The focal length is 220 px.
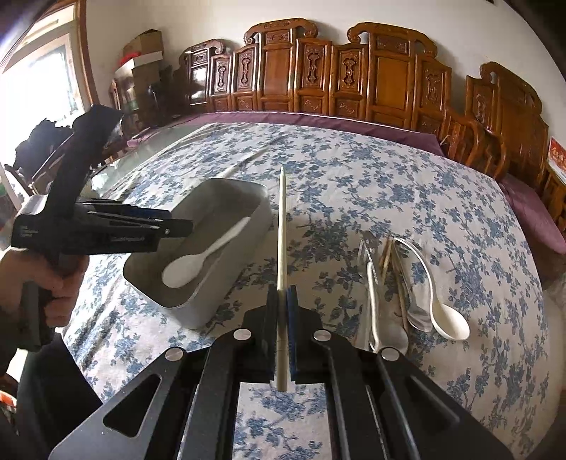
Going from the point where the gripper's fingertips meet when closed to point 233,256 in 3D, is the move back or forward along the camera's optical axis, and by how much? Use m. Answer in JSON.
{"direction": "forward", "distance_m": 0.108}

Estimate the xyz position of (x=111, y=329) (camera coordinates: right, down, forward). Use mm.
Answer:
(-229, 122, 207)

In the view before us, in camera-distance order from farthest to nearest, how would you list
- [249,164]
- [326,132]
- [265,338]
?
[326,132] → [249,164] → [265,338]

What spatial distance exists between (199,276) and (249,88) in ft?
4.720

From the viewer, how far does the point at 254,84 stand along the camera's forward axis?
1.186 metres

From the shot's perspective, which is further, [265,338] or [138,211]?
[138,211]

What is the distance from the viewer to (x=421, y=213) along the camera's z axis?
0.320 meters

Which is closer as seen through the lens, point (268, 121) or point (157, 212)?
point (157, 212)

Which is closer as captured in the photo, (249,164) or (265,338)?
(265,338)

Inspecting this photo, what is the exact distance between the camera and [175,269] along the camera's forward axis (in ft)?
0.824

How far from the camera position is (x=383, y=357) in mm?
64

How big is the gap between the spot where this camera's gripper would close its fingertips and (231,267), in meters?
0.123

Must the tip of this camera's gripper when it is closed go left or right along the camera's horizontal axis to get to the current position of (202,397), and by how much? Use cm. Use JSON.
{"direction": "left", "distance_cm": 2.4}

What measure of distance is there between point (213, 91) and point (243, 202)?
5.031 ft

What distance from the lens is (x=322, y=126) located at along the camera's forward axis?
3.110 feet

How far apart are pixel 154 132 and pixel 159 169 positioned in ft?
3.482

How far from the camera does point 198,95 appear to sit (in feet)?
4.600

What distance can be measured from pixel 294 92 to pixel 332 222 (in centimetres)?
118.5

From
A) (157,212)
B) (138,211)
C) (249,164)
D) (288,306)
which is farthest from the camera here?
(249,164)

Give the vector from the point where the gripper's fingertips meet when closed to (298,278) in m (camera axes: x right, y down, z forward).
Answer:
(0.019, 0.010, 0.126)

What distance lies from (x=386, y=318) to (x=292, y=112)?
4.174ft

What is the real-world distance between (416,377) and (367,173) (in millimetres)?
425

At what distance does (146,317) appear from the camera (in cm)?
22.4

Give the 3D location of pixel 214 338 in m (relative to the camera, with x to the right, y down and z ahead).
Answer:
(-0.072, 0.106, 0.208)

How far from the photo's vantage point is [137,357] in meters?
0.185

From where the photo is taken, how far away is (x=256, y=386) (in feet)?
0.564

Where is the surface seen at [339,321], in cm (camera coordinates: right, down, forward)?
(6.1, 8.7, 21.4)
